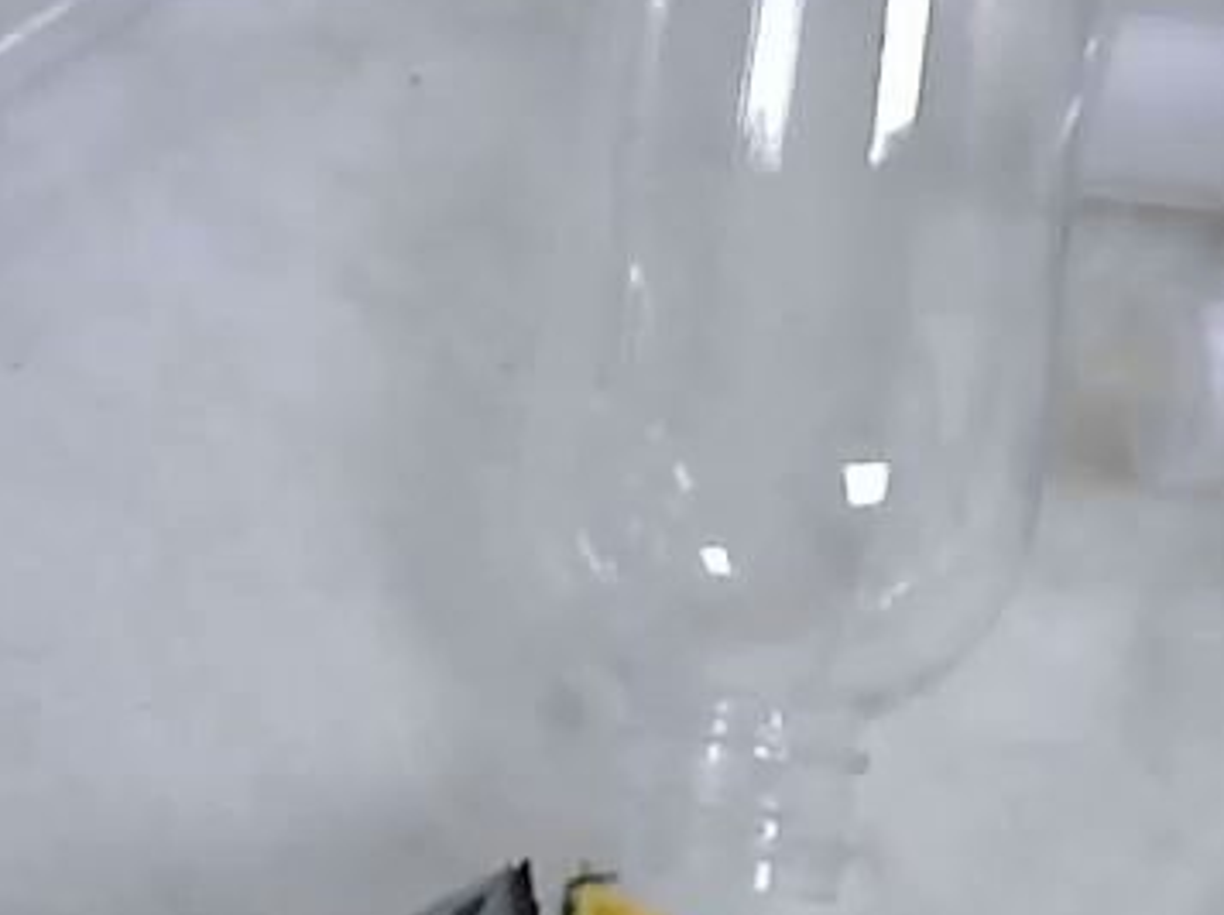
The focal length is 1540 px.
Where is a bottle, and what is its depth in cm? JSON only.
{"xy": [786, 467], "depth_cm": 14.8}
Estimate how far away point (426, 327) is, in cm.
15.4
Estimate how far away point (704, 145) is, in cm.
15.5
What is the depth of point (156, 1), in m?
0.161
